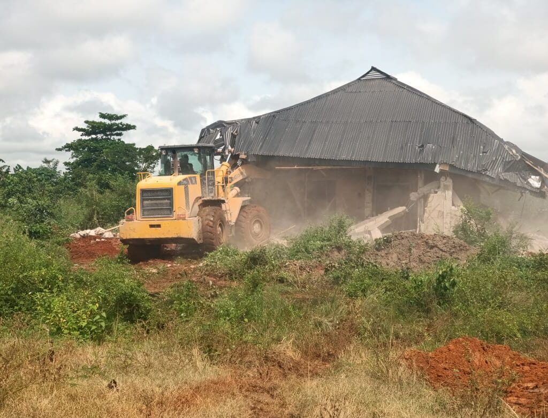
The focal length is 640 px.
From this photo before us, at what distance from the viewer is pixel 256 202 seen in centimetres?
2095

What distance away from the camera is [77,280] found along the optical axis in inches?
411

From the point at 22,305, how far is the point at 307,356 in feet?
13.8

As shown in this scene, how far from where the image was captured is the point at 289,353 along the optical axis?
24.5 feet

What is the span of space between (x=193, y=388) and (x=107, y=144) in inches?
1197

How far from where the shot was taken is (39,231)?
15.8 m

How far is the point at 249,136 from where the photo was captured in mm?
21516

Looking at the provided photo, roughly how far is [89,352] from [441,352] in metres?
4.04

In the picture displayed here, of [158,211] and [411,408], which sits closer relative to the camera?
[411,408]

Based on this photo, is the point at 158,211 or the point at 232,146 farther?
the point at 232,146

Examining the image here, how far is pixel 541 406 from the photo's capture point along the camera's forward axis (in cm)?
570

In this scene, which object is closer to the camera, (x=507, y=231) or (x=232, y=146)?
(x=507, y=231)

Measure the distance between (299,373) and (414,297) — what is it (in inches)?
122

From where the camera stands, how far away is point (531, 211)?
68.1 ft

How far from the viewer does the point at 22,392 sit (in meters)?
5.79

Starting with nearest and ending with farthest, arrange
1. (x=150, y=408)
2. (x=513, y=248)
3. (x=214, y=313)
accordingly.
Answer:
(x=150, y=408) → (x=214, y=313) → (x=513, y=248)

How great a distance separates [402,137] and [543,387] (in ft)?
47.2

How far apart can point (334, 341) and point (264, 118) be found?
14.9 meters

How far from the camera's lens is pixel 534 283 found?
1052 centimetres

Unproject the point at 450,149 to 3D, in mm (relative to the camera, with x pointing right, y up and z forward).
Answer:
(5196, 1753, 18750)

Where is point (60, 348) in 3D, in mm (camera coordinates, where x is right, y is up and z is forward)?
(-2504, -1633, 7477)

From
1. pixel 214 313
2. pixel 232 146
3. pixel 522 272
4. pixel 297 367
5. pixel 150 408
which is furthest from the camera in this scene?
pixel 232 146

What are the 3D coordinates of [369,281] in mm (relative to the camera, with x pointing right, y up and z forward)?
(1548, -1175, 10344)
